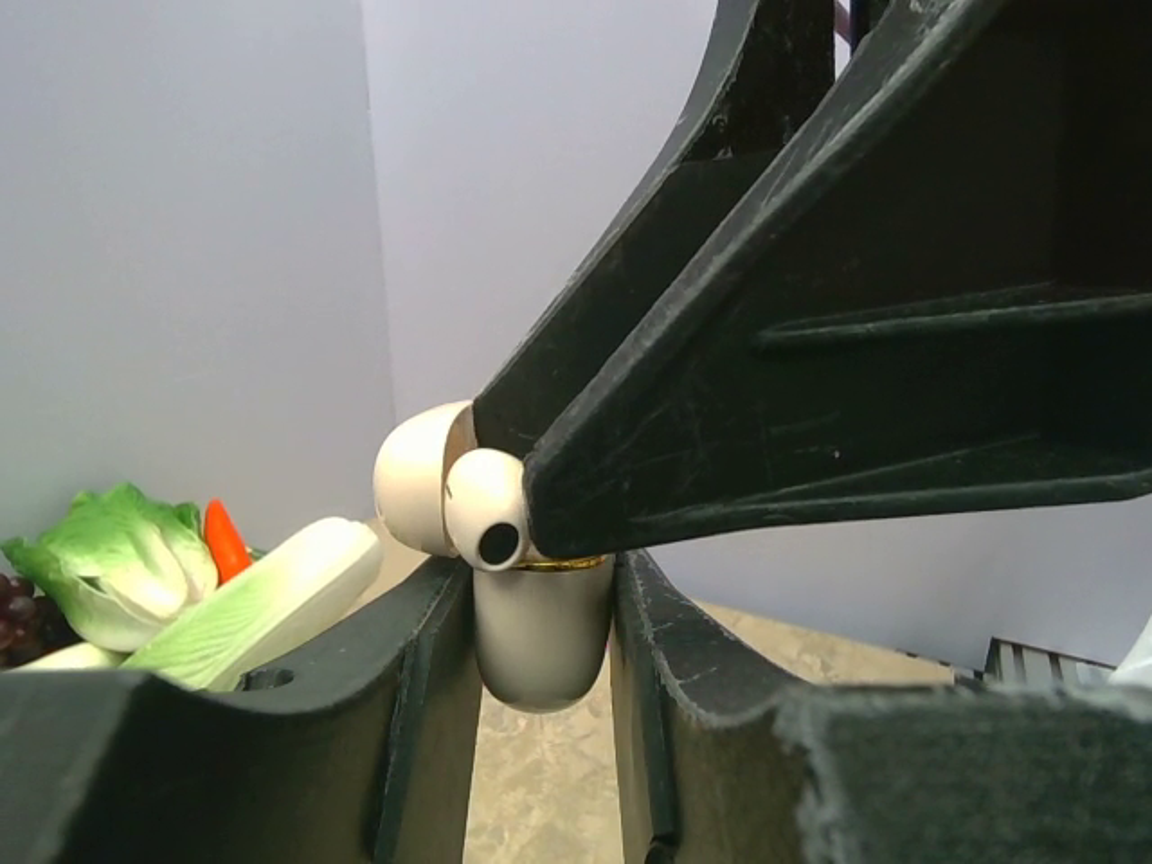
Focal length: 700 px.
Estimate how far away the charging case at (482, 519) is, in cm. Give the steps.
Actual size ≈ 5.0 cm
Edge pixels: (417, 416), (589, 686)
Size in the image = √((589 - 417)² + (686 - 416)²) = 320 px
Distance = focal length · actual size / size in the image = 700 · 5.0 / 320 = 10.9 cm
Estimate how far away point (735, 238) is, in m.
0.083
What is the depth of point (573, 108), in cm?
71.5
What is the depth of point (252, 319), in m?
0.731
